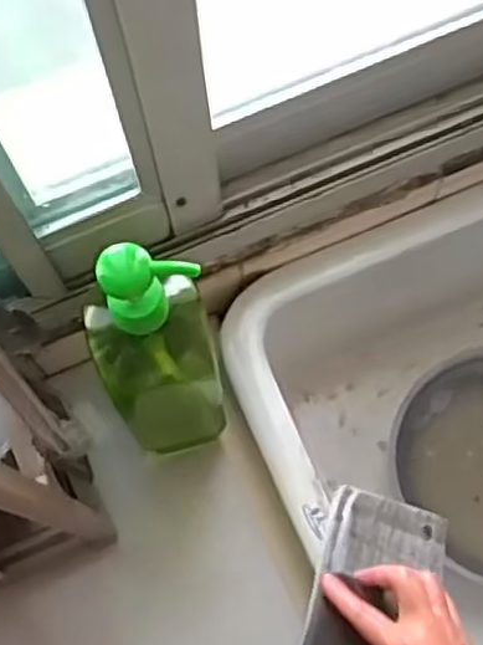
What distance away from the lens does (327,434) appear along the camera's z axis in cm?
85.1

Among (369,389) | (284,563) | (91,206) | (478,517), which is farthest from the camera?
(369,389)

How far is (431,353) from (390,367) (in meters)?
0.050

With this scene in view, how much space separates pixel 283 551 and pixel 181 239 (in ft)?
0.916

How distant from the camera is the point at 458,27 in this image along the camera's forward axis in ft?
2.201

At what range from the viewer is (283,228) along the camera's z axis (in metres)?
0.696

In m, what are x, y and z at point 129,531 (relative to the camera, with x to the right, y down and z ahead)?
(-0.097, 0.183, 0.673)

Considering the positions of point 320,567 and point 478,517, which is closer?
point 320,567

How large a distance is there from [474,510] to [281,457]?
0.249 meters

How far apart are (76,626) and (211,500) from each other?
6.10 inches

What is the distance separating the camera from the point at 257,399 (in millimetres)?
720

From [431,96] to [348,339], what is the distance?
268 mm

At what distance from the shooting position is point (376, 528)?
0.649 meters

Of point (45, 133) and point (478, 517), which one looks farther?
point (478, 517)

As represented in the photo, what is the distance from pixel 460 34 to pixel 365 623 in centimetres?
48.6

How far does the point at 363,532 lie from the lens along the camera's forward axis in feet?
2.118

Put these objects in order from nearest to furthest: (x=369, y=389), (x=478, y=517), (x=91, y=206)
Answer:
(x=91, y=206) < (x=478, y=517) < (x=369, y=389)

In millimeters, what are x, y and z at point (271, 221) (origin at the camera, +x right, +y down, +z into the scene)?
(27, -85, 691)

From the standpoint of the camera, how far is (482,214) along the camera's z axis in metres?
0.815

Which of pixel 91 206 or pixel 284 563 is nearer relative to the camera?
pixel 91 206

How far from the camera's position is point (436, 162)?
2.363 feet

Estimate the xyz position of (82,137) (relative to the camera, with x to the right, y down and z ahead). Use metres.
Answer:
(-0.127, -0.147, 0.658)

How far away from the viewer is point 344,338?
86.5 cm
